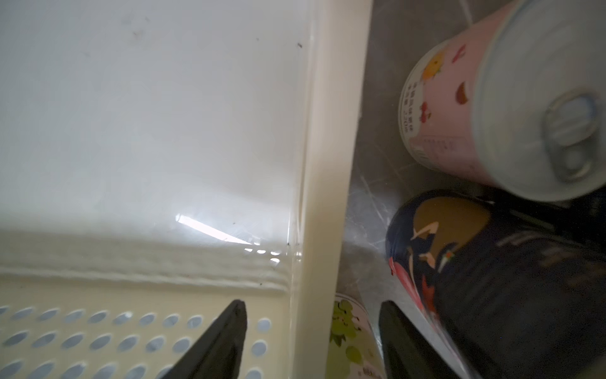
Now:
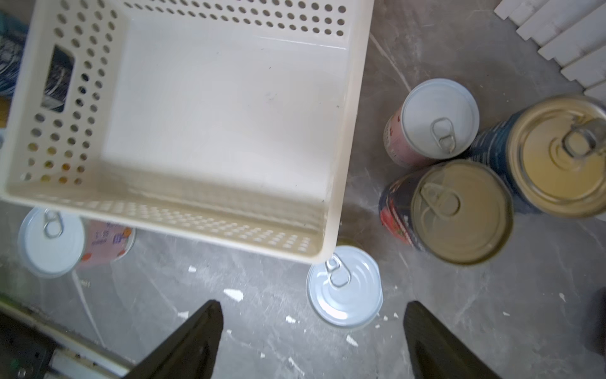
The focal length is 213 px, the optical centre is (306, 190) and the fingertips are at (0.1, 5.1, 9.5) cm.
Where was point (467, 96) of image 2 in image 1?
out of view
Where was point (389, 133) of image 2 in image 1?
[416, 111]
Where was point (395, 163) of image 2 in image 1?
[421, 165]
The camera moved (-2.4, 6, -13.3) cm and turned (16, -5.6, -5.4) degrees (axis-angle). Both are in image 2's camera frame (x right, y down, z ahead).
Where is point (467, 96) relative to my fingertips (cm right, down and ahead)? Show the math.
In image 1: out of view, so can't triangulate
Depth ≈ 20.1 cm
Right of the camera ≈ 15.2 cm
Down from the camera ≈ -8.3 cm
Offset = (right, down, depth) - fingertips = (15.2, -8.3, 20.1) - (0.1, 5.1, 9.5) = (15.1, -13.4, 10.6) cm
Between the fingers? no
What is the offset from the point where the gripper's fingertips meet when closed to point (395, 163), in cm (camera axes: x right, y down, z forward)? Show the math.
In image 1: (421, 165)
Lens distortion: small
Corrected for the turn = (421, 165) rotated by (-16, 5.6, 5.4) degrees = (451, 238)
Shift in y = 238 - 163 = 75 px
Pixels from centre = 238 - 190 = 48 px
Depth = (focal length · move down - pixels from centre · move ahead) / shift = (213 · 6 - 48 · (-13.3)) / 75 = (1278 - (-638.4)) / 75 = 1916.4 / 75 = 25.6 cm
Right of the camera ≈ 10.7 cm
Down from the camera ≈ -3.0 cm
Offset = (right, down, depth) - fingertips = (10.7, -3.0, 25.6) - (0.1, 5.1, 9.5) = (10.6, -8.1, 16.1) cm
Between the fingers? no
